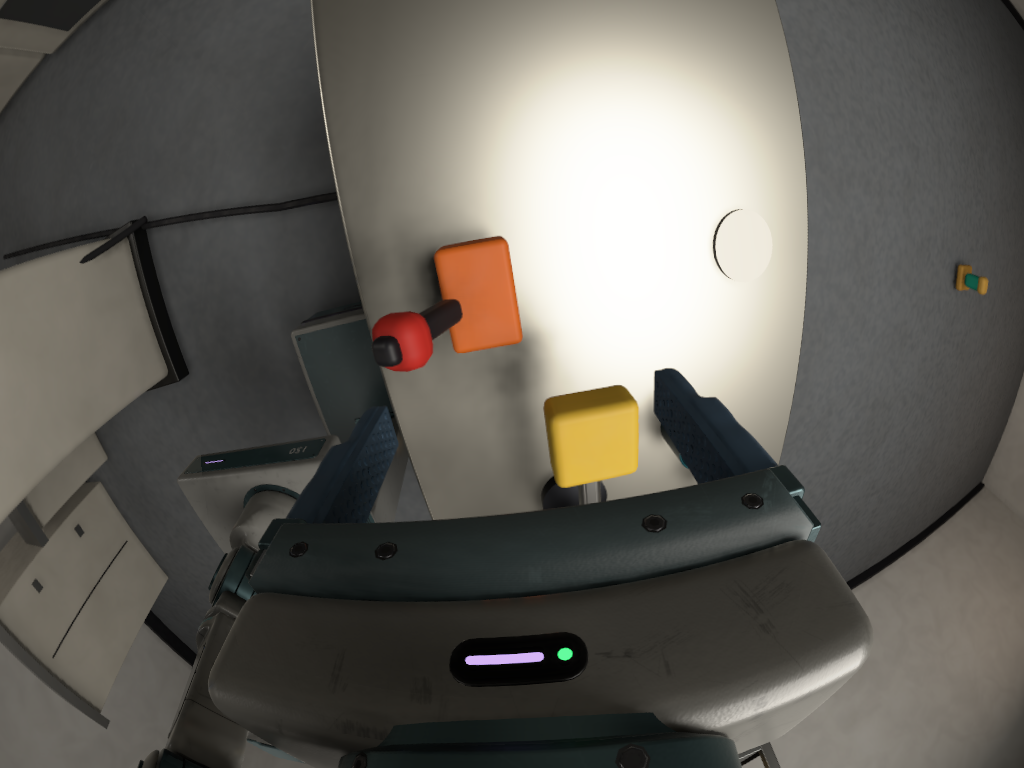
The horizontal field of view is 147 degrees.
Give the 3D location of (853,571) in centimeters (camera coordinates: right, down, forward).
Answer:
(346.6, 190.3, 269.2)

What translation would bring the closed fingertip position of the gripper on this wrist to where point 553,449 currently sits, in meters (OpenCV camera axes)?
(0.036, 0.053, 0.218)

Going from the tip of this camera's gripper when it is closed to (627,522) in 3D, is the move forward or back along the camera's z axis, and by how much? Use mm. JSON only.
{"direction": "back", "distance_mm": 95}

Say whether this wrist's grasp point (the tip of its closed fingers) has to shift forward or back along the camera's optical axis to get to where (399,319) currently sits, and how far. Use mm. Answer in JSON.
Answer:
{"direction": "forward", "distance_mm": 140}

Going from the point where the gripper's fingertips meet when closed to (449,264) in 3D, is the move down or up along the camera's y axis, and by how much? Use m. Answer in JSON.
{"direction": "up", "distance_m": 0.135}

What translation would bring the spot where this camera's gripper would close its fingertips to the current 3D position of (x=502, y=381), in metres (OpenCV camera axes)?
(-0.017, -0.014, 0.398)

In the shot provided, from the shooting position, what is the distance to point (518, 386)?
0.567 metres

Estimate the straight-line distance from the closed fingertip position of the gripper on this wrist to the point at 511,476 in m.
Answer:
0.490

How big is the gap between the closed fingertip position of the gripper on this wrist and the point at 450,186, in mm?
387

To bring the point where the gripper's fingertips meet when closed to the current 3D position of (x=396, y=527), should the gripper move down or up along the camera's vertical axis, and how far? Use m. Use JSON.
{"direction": "down", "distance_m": 0.019}

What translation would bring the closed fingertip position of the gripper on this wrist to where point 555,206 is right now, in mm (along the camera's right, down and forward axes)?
(50, -233, 303)

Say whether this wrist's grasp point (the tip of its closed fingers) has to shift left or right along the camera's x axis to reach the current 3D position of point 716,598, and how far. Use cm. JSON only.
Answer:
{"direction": "right", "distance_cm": 2.6}

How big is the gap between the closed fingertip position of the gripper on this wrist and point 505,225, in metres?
0.373

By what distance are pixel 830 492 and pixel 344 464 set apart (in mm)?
3002

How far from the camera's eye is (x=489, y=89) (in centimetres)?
39.6

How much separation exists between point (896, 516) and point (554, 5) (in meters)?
4.540

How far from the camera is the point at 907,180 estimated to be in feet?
3.897

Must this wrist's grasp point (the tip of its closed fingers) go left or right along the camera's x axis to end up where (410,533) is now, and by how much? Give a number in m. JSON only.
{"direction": "left", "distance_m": 0.024}

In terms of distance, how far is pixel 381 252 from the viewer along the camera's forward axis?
472 millimetres

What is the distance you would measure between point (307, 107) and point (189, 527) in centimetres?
228.2
